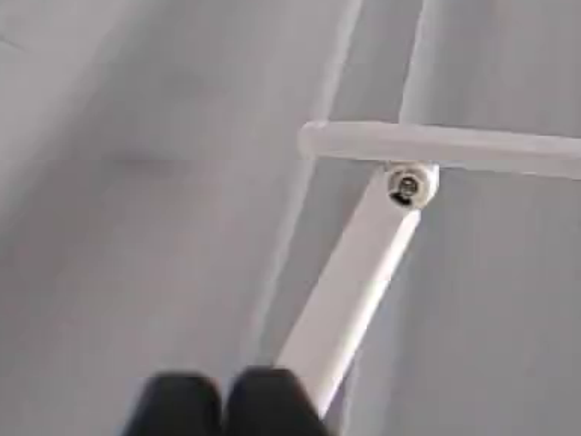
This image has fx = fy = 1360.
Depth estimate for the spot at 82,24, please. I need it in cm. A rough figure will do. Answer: 145 cm
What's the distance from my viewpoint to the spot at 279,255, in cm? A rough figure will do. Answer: 149 cm
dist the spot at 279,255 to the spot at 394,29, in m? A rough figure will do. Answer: 0.28 m
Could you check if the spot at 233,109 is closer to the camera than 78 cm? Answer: nope
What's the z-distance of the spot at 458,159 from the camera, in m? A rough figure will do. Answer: 0.54 m
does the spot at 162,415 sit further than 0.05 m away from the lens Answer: yep
